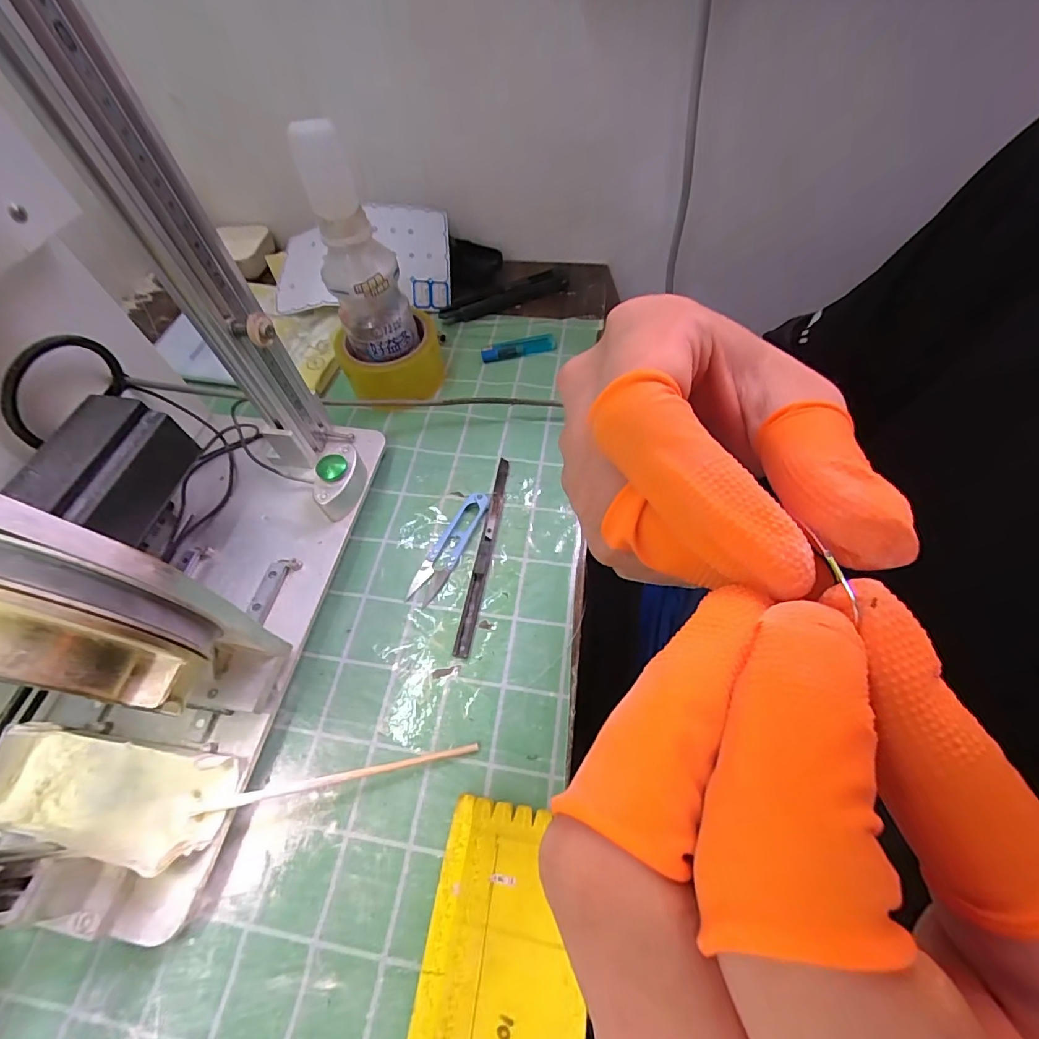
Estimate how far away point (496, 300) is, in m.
0.505
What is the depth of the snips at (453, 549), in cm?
35.8
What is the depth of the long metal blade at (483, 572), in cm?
35.6
